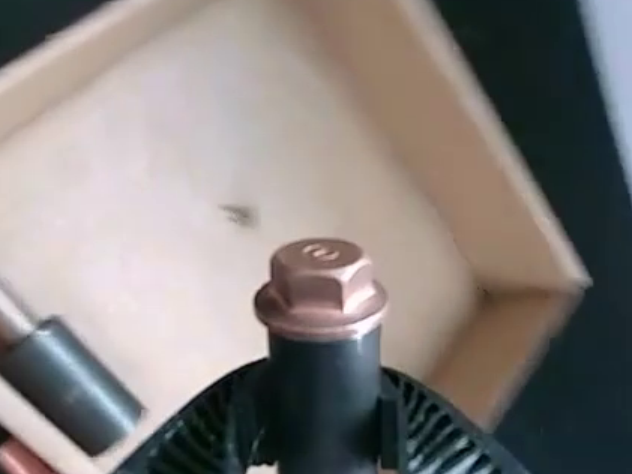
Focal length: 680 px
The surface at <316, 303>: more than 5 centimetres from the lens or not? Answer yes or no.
yes
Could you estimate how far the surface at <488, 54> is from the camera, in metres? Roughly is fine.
0.29 metres
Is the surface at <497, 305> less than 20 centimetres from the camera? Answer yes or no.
no
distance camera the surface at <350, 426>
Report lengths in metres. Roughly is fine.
0.11 metres
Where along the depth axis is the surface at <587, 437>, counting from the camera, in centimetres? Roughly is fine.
31 centimetres
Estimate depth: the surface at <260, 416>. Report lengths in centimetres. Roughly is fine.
11 centimetres
